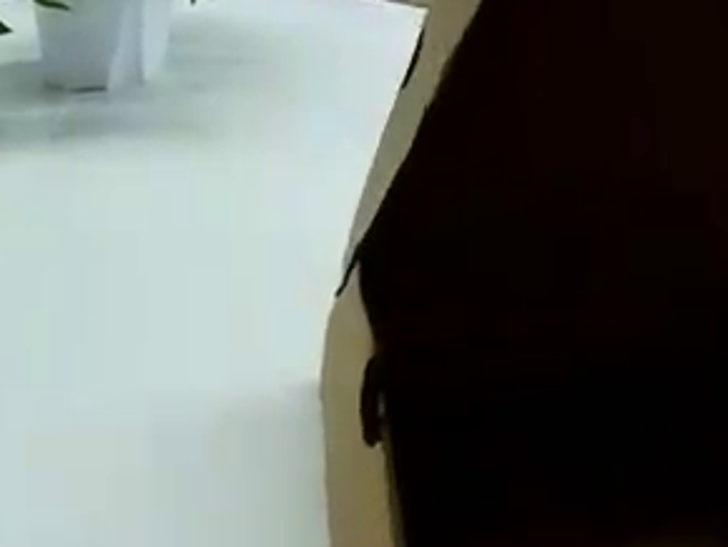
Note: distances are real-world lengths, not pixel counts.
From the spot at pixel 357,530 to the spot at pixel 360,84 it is 51.3 cm.
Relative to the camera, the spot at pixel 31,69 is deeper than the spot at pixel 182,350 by 24.7 cm.
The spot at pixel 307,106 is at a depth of 49.2 cm.
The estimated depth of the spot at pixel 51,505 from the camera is 17.9 cm.
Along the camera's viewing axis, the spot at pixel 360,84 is 56.6 cm out.
